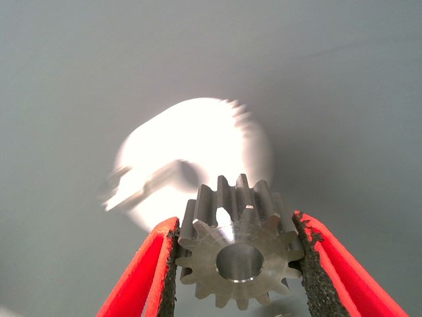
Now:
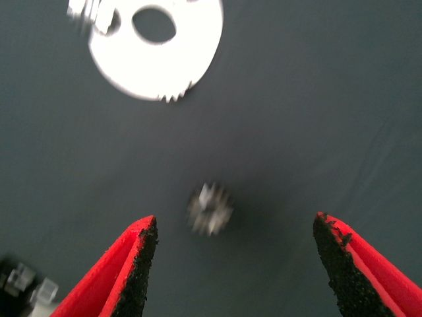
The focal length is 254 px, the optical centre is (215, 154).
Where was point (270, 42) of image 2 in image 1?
[340, 132]
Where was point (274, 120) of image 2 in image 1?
[356, 214]
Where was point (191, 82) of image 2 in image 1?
hidden
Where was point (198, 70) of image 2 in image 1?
hidden
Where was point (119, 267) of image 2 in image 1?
on the gripper
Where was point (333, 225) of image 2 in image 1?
on the gripper
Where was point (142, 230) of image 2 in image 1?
on the gripper
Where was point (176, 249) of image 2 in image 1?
out of view
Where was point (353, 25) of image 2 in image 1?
out of view
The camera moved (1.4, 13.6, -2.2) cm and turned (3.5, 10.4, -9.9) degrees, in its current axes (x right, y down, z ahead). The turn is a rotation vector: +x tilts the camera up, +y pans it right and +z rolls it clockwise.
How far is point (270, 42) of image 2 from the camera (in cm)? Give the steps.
Same point in image 1: (340, 132)
Lens distortion: small
Without the rotation = (340, 132) rotated by (-3.5, -10.4, 9.9) degrees = (287, 165)
Parallax in y = 165 - 42 = 123 px
Pixels from centre = 165 - 154 = 11 px
Depth = (focal length · move down - pixels from centre · move ahead) / parallax = (254 · 13.6 - 11 · (-2.2)) / 123 = (3454.4 - (-24.2)) / 123 = 3478.6 / 123 = 28.3 cm
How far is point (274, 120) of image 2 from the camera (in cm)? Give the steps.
Same point in image 1: (356, 214)
Lens distortion: small
Without the rotation = (356, 214) rotated by (-3.5, -10.4, 9.9) degrees = (290, 244)
Parallax in y = 244 - 120 = 124 px
Pixels from centre = 244 - 154 = 90 px
Depth = (focal length · move down - pixels from centre · move ahead) / parallax = (254 · 13.6 - 90 · (-2.2)) / 124 = (3454.4 - (-198)) / 124 = 3652.4 / 124 = 29.5 cm
